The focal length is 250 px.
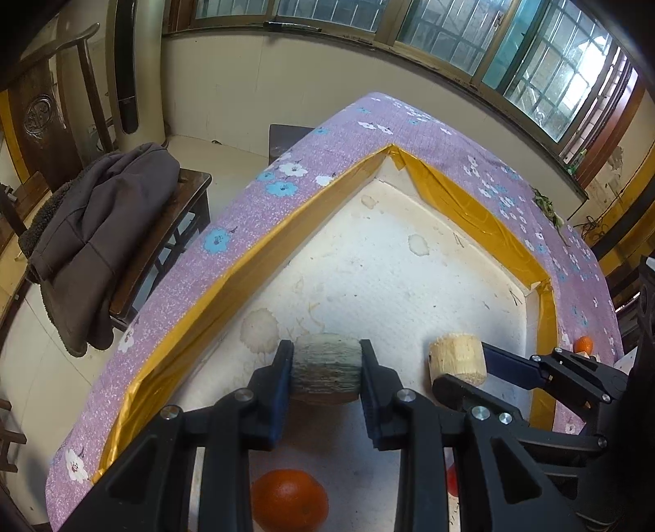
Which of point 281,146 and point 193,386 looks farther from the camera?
point 281,146

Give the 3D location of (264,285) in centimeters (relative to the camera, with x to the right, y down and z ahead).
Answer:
(-3.3, 0.2, 13.8)

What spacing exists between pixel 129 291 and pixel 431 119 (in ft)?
2.375

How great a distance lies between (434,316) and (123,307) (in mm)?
485

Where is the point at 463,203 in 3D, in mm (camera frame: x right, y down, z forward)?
(136, -76, 208)

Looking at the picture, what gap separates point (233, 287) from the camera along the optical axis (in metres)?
0.103

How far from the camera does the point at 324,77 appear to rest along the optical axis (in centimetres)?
92.3

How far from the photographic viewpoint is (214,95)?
1.107m

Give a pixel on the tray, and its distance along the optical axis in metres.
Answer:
(409,262), 0.187 metres

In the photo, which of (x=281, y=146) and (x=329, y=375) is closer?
(x=329, y=375)

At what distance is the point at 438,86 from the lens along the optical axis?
0.788 metres

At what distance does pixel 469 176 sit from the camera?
336mm

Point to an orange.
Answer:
[289, 500]

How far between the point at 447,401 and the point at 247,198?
19.5 cm

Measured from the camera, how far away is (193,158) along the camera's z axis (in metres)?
1.317

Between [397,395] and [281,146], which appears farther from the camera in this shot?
[281,146]

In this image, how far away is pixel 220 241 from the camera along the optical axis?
0.517 ft

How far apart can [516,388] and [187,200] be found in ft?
2.191

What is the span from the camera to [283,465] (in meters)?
0.097
